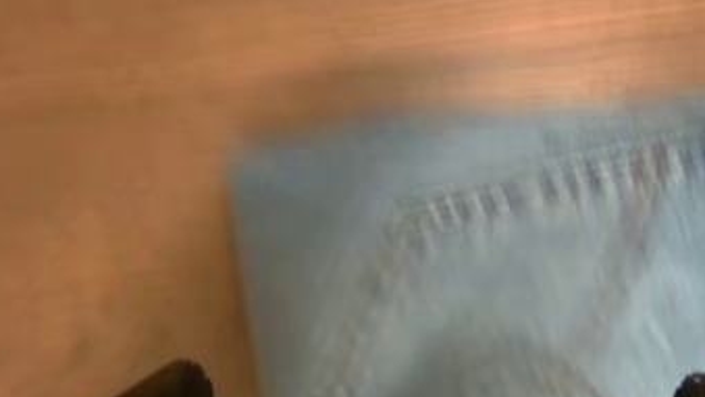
Does the spot at (179, 119) fall at a range of less than 200 mm from the camera? Answer: no
Depth estimate for the spot at (508, 50), please. No need to be exact. Answer: 254 mm
Along the viewing direction, how far away is the spot at (408, 171)? No need to be exact. Answer: 258 mm
